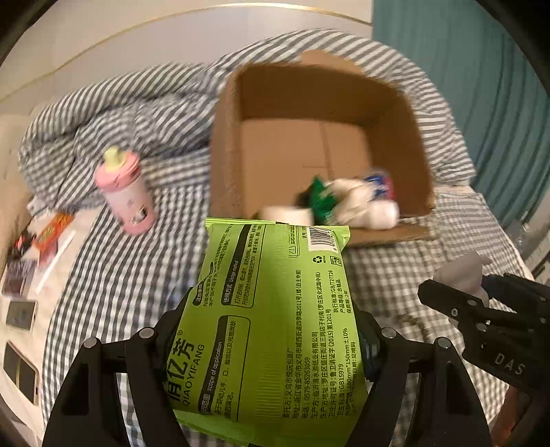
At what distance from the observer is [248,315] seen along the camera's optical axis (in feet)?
0.271

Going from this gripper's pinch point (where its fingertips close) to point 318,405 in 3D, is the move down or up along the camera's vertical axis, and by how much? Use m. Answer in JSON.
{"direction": "down", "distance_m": 0.024}

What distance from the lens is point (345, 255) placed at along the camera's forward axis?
31.4 cm

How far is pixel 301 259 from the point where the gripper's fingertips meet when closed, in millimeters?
37

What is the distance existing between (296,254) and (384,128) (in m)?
0.366

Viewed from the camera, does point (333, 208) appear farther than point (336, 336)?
Yes

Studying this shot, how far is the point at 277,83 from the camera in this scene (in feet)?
0.860

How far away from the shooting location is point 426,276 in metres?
0.280

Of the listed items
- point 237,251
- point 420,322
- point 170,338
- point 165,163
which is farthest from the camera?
point 165,163

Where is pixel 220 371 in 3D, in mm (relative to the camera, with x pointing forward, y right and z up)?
(64, -17, -49)

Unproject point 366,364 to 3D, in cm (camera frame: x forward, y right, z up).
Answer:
(6.2, 3.7, -4.9)

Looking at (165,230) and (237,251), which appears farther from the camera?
(165,230)

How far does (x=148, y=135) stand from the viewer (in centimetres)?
32.3

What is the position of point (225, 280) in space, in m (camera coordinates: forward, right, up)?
(0.097, -0.020, -0.022)

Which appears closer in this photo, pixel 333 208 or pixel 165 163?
pixel 333 208

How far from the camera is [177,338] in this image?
0.072 meters

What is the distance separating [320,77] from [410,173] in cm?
20.9

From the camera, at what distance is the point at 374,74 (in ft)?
0.962

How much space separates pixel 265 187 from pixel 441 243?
14.55 inches

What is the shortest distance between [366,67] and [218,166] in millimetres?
350

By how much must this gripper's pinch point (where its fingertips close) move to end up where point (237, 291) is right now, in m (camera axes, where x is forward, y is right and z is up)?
(-0.039, -0.014, 0.009)

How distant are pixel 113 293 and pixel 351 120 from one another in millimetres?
530

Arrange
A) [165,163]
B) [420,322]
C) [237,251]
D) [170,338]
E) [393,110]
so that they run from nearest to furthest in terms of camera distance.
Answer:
[170,338] < [237,251] < [420,322] < [393,110] < [165,163]

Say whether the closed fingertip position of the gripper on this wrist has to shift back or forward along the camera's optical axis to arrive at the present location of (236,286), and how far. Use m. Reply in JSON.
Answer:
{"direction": "back", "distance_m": 0.037}

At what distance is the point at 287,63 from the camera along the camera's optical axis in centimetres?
22.2

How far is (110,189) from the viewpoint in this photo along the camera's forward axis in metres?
0.255

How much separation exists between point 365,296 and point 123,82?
23.58 inches
